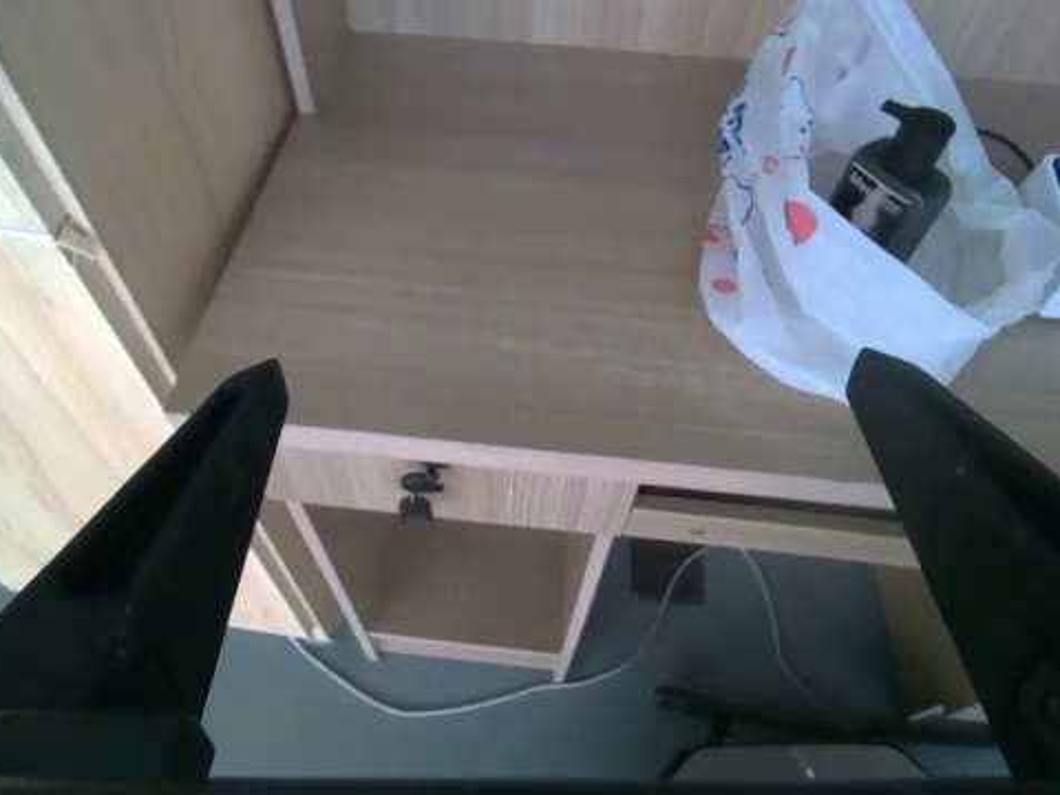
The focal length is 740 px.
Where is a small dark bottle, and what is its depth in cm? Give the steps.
Pixel: (891, 195)
Edges: (859, 149), (947, 200)
Size in the image = sqrt((947 - 859)^2 + (200 - 149)^2) = 102 px
Physical size: about 6.3 cm
Distance from the camera = focal length * physical size / size in the image = 740 * 6.3 / 102 = 45.7 cm
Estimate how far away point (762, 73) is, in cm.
52.0
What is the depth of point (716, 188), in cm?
60.0
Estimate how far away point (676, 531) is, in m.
0.561
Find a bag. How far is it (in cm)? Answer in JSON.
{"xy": [813, 297], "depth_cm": 44.8}
